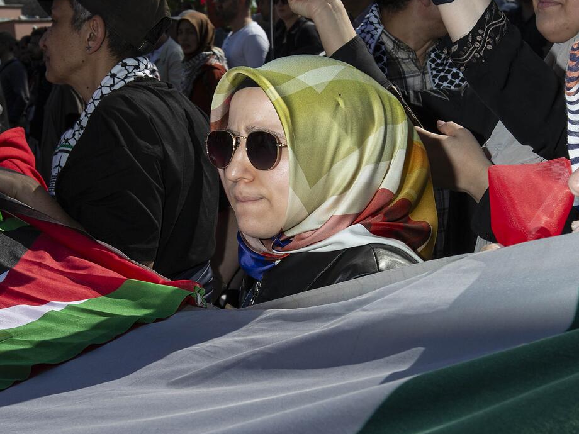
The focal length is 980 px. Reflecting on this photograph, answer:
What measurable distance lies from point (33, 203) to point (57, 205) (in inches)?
3.4

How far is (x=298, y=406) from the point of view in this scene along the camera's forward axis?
5.60 feet

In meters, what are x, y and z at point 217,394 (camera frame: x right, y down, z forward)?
(-0.15, 0.36, 1.97)

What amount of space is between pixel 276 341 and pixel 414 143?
0.91 metres

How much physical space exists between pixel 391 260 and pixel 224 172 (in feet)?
1.72

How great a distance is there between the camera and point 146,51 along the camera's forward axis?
152 inches

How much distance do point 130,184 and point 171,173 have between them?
0.19 meters

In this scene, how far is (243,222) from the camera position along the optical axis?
103 inches

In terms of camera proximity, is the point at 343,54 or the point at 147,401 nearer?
the point at 147,401

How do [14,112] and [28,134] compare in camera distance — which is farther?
[14,112]

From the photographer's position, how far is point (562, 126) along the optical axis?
263 cm

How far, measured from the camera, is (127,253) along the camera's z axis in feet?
10.3

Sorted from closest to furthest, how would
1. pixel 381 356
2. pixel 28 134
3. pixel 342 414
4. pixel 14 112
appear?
pixel 342 414 → pixel 381 356 → pixel 28 134 → pixel 14 112

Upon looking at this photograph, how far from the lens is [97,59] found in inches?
147

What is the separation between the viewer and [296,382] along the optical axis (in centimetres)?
189

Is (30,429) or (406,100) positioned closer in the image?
(30,429)

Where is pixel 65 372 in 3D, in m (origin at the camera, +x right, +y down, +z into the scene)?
(-0.56, 0.39, 2.43)

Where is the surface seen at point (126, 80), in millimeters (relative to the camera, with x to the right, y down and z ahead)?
(-606, -507, 3619)

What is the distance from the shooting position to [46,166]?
16.3ft

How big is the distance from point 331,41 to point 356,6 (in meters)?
2.42

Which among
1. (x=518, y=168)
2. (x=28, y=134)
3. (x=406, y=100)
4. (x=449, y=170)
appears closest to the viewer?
(x=518, y=168)

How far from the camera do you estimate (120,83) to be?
3614 mm

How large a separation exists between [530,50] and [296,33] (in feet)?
15.9
